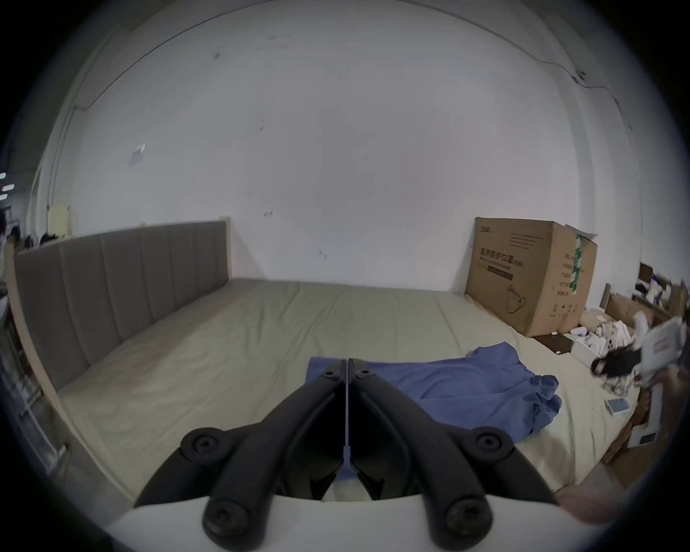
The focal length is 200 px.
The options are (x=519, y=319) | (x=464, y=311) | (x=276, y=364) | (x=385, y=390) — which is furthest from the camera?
(x=464, y=311)

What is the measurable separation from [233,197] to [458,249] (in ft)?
4.638

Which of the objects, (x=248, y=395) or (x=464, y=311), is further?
(x=464, y=311)

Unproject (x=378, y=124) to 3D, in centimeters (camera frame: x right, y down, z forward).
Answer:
(19.5, -88.0, 95.7)

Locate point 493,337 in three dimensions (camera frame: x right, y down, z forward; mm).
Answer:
(566, 231, 628)

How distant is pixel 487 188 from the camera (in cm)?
104.1

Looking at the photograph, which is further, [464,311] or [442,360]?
[464,311]

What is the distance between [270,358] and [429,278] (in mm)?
1025

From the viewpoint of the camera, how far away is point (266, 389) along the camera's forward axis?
0.374 metres

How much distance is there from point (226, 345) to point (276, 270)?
0.712 metres

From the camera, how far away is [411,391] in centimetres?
39.7

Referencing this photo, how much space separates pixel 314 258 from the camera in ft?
3.784

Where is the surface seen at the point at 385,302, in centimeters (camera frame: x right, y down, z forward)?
(19.1, 11.8, 94.5)

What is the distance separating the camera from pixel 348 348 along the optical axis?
0.561m

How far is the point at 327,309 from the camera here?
0.813 metres

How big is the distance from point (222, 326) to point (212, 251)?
0.528m

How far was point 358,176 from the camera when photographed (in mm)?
1040

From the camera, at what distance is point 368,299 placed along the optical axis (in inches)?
38.31

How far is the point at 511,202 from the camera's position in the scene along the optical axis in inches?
41.64

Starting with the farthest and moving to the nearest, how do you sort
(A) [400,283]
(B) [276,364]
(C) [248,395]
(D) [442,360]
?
(A) [400,283] > (D) [442,360] > (B) [276,364] > (C) [248,395]

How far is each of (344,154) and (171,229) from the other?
93.3 cm

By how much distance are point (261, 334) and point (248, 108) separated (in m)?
1.325

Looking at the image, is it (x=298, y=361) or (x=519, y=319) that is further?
(x=519, y=319)
